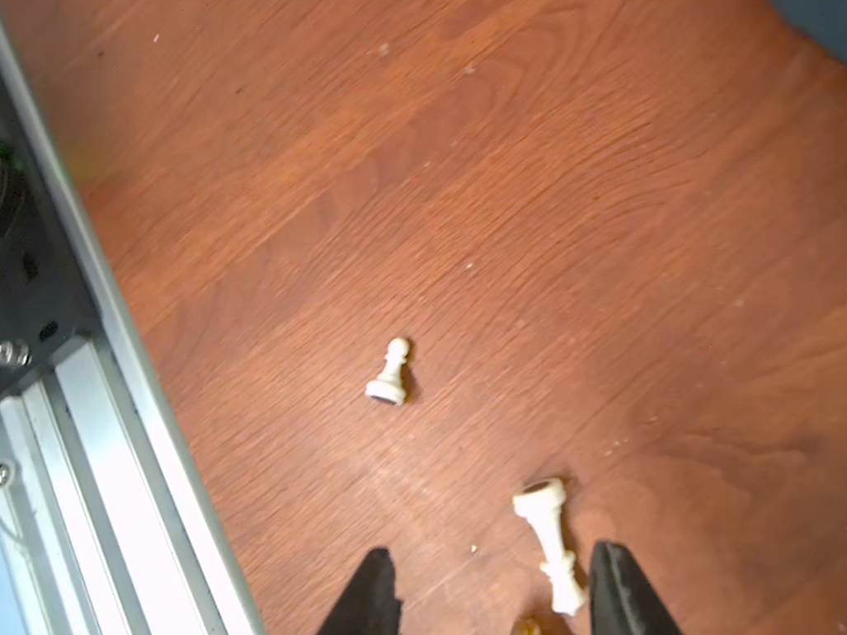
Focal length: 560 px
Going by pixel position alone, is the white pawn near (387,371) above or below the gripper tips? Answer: above
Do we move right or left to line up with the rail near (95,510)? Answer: left
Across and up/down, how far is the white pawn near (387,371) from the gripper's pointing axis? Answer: left 4.9 cm / down 4.8 cm
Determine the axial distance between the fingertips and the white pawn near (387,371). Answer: 12.2 cm
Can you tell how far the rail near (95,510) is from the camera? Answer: 24.2 cm
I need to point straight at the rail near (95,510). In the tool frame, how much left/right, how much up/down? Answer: left 17.9 cm / down 10.8 cm
